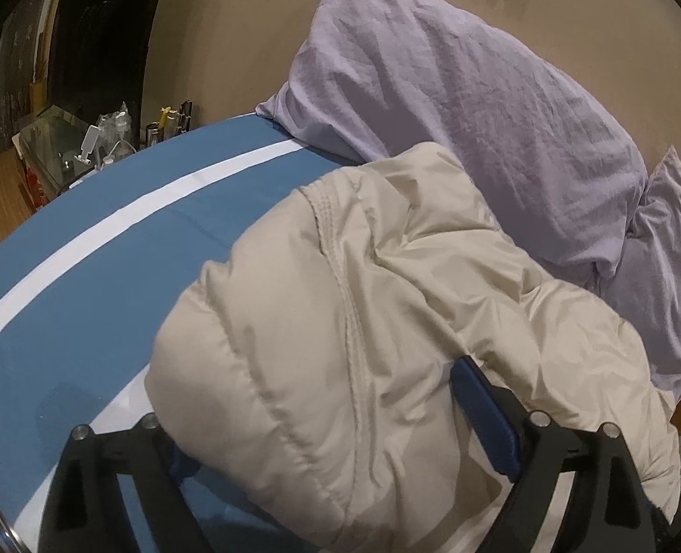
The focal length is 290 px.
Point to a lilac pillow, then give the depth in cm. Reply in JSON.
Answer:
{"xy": [465, 96], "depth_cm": 29.1}

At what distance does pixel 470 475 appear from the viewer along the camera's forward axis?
0.092 m

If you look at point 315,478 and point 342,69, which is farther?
point 342,69

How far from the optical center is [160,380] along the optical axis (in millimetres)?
68

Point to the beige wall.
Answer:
(235, 40)

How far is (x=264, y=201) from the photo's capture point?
0.257 meters

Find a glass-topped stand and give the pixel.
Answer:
(53, 133)

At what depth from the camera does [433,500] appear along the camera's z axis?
0.287 ft

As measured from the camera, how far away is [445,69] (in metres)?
0.285

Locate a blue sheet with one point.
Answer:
[90, 279]

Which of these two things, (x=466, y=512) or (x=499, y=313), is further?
(x=499, y=313)

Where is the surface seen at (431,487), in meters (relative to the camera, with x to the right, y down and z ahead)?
(0.037, 0.086, 0.090)

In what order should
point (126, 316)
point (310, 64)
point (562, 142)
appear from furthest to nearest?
point (310, 64), point (562, 142), point (126, 316)

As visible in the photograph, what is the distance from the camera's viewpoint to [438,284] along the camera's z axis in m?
0.129

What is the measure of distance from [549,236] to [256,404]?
1.418 feet

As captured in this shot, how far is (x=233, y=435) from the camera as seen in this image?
0.067 meters

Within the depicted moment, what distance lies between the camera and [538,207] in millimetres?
322

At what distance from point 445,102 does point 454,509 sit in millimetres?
398

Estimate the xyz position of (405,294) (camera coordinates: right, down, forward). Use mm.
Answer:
(27, 7, 119)

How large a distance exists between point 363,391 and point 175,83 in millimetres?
946

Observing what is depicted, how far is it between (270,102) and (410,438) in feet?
1.539
